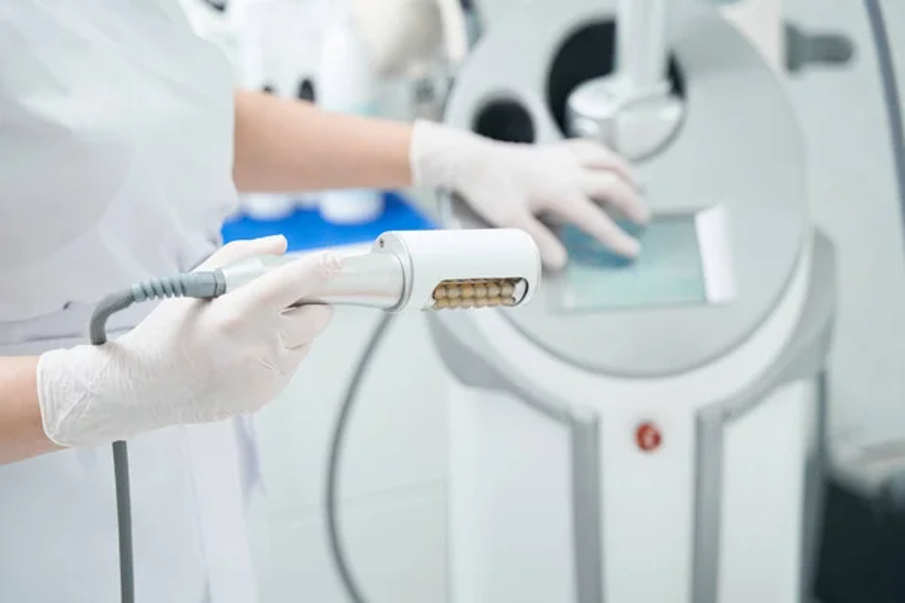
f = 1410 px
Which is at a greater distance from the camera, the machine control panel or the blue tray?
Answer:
The blue tray, by depth.
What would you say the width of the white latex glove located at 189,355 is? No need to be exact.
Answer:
About 0.1 m across.
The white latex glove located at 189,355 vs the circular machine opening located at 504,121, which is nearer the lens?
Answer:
Going with the white latex glove.
